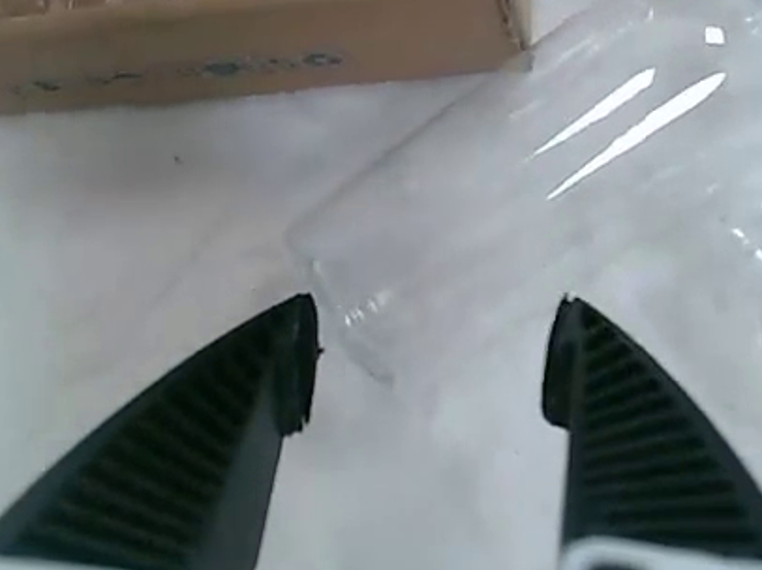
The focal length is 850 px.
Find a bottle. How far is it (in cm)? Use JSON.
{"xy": [665, 89], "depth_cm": 18.2}
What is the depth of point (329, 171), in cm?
20.4
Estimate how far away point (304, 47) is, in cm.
17.5
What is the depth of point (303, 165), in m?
0.206
